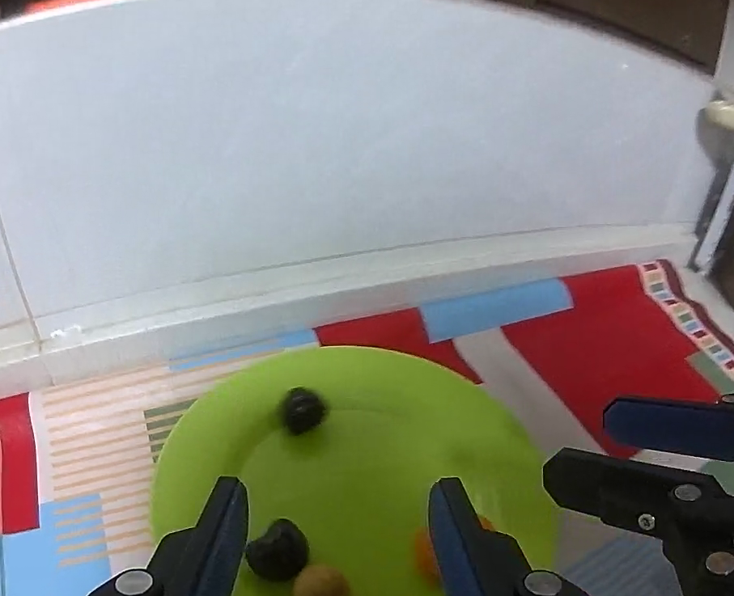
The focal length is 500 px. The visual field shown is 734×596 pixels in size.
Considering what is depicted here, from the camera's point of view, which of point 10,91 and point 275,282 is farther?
point 275,282

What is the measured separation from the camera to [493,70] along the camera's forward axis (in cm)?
31.4

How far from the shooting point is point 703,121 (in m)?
0.44

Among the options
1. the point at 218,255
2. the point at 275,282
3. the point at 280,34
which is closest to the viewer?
the point at 280,34

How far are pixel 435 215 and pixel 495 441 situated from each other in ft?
0.57

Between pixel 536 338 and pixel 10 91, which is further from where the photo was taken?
pixel 536 338

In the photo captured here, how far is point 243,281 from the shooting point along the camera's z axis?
0.33m

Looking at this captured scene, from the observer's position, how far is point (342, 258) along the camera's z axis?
13.98 inches

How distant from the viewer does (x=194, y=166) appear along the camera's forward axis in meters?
0.27

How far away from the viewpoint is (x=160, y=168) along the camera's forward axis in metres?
0.26

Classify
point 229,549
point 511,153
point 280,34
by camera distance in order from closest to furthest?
point 229,549 < point 280,34 < point 511,153

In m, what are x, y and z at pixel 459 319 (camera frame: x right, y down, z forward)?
(0.073, 0.016, 0.389)

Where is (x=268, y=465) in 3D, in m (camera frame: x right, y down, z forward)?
(-0.056, 0.094, 0.265)

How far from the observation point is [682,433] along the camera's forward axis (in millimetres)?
136

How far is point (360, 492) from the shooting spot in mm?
258

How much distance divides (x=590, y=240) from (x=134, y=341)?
415 mm

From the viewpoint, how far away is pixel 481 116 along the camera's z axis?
0.33 metres

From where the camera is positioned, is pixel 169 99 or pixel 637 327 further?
pixel 637 327

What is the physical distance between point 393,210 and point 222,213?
0.395 ft

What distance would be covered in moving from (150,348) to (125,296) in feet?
0.13

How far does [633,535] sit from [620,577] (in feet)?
0.11

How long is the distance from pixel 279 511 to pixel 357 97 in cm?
24.4

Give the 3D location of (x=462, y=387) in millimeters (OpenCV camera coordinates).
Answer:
(62, 57, 313)
